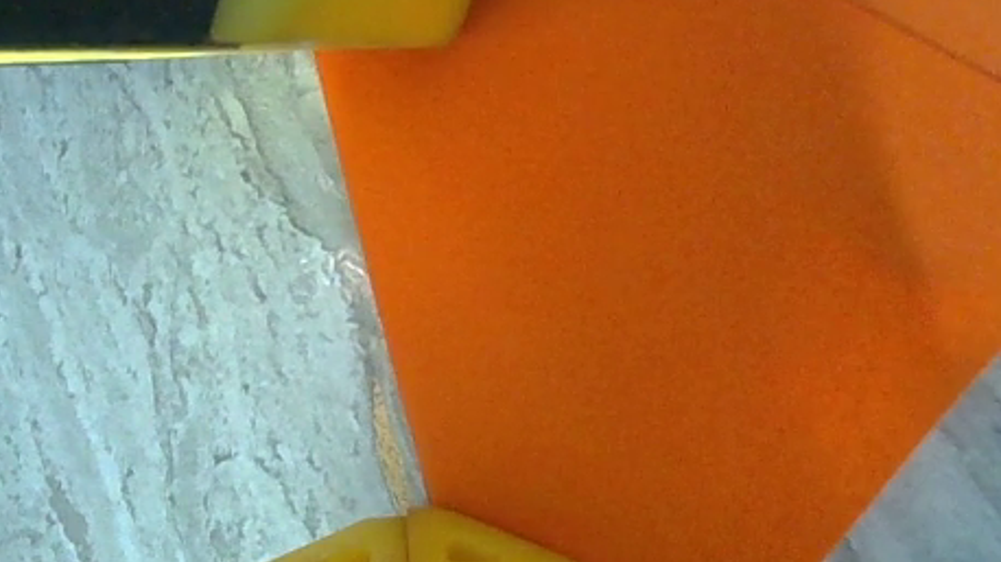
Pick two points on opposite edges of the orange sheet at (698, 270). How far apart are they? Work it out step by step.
Actual size ≈ 6.0 cm
Opposite edges: (391, 55), (924, 429)
Size in pixels = √((924 - 391)² + (429 - 55)²) = 651 px
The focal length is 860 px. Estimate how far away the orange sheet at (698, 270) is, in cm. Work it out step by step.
Depth = focal length × actual size / size in pixels = 860 × 6.0 / 651 = 7.9 cm
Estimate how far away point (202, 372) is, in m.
0.109
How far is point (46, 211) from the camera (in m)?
0.121
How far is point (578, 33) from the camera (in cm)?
8.2
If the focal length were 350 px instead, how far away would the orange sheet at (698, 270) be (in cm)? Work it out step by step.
Depth = focal length × actual size / size in pixels = 350 × 6.0 / 651 = 3.2 cm
